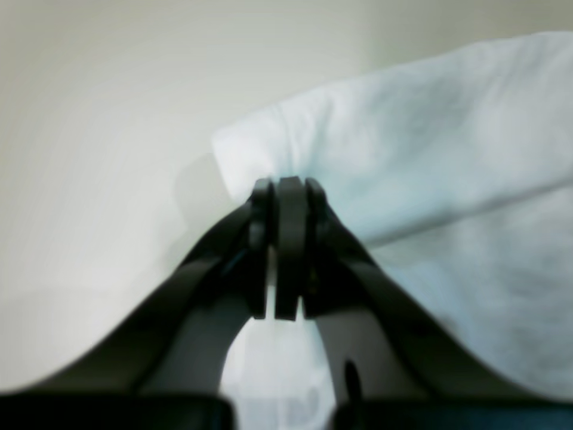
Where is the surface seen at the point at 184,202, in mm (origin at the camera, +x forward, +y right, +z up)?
(192, -60, 7)

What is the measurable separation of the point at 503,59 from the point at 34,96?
11.28 inches

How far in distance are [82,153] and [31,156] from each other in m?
0.03

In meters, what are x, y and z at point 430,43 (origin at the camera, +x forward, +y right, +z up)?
(0.210, 0.093, 0.111)

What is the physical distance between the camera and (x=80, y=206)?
18.5 cm

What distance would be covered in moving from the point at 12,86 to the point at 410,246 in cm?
24.6

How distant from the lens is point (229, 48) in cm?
19.6

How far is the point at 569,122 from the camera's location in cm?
20.7

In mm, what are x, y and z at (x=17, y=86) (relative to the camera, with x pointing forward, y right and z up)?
(184, -153, 73)

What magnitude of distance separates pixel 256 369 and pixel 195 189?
11.2 cm

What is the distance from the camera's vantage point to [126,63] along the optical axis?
190 millimetres

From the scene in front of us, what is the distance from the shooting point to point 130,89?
0.19 meters

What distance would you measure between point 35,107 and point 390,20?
0.721 ft

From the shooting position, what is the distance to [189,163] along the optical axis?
19.3 cm

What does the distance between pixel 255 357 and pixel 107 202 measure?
124 mm

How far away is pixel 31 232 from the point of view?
182 mm

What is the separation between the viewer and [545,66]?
0.695 ft

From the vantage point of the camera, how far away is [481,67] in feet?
0.68
